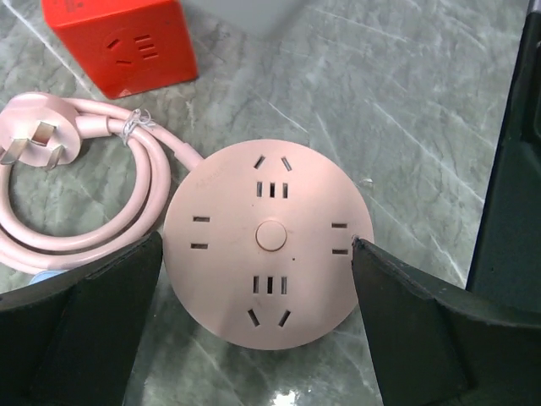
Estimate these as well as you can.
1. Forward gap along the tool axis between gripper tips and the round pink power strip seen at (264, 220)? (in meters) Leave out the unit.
0.020
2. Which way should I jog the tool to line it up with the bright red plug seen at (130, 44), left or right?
left
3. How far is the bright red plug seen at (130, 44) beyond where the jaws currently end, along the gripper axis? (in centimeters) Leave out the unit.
8.4
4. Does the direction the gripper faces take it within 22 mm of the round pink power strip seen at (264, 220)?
Yes.
